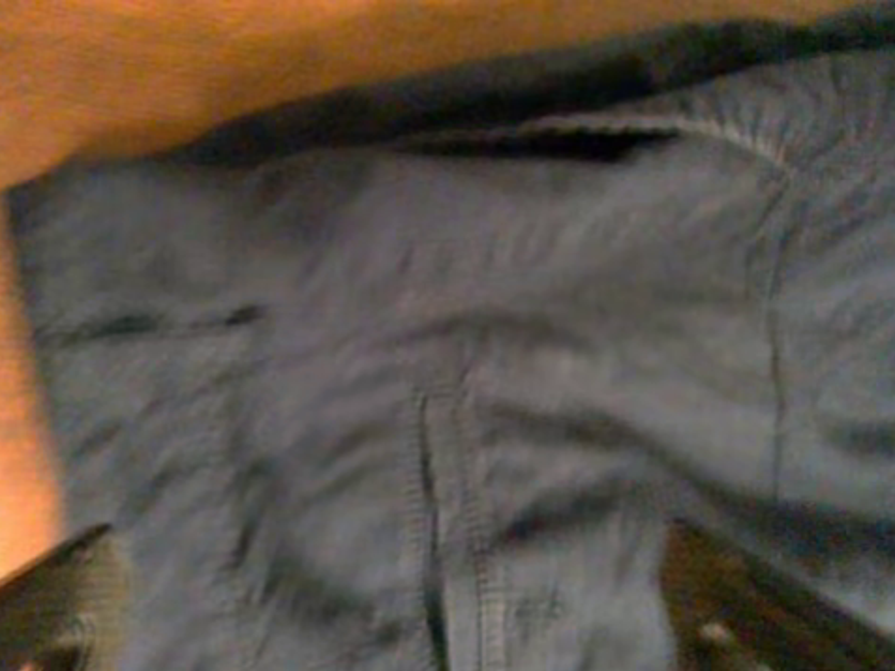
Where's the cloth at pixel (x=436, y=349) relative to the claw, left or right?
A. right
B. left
A
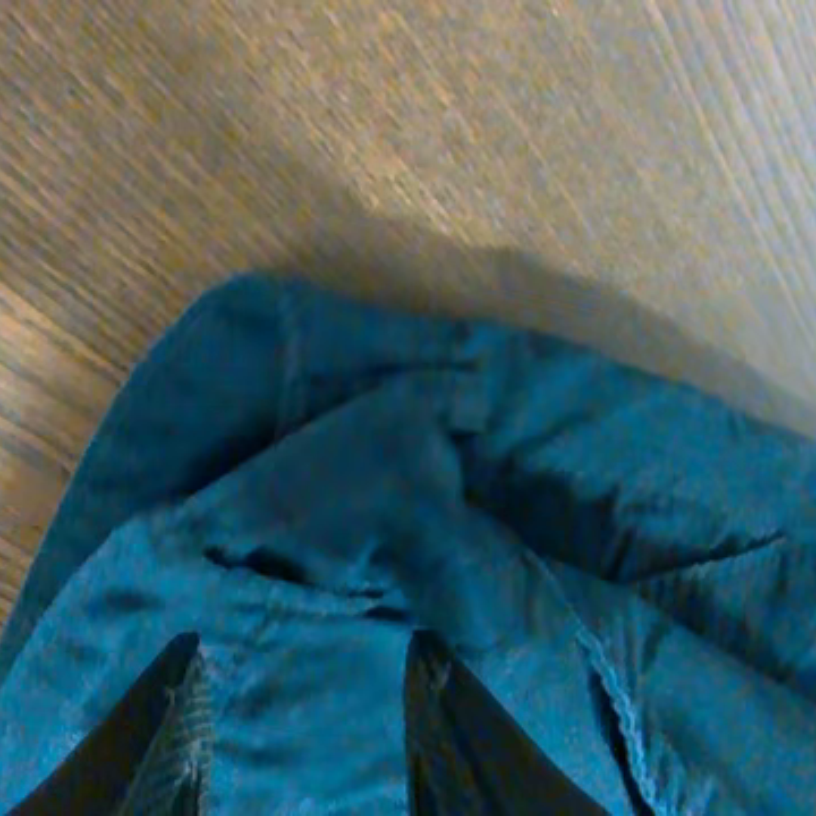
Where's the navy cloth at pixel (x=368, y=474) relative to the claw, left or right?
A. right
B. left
A
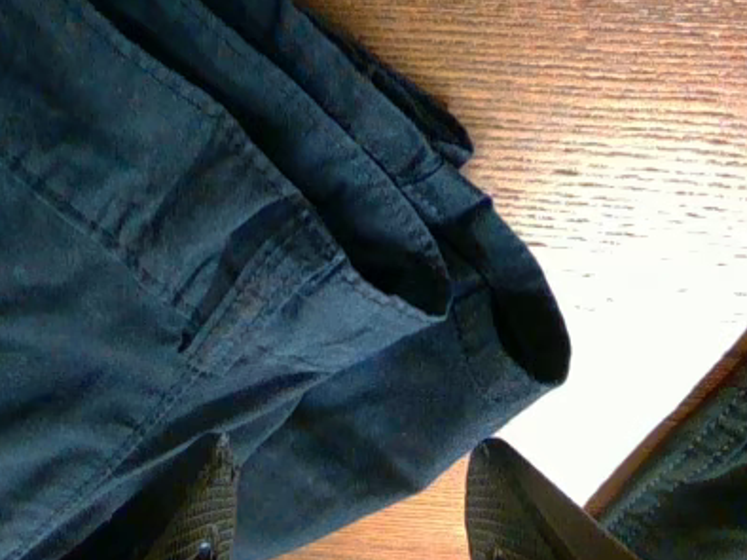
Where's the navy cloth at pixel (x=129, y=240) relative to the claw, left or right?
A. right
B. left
B
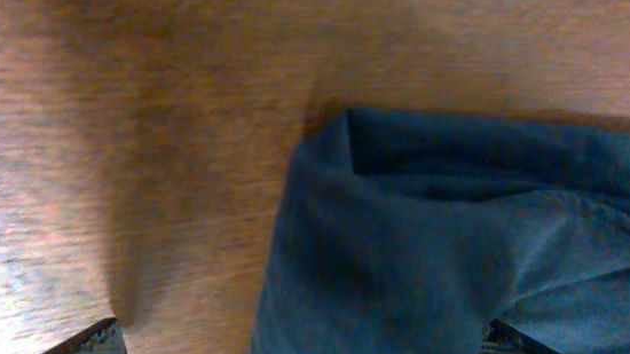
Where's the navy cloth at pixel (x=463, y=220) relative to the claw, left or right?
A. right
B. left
A
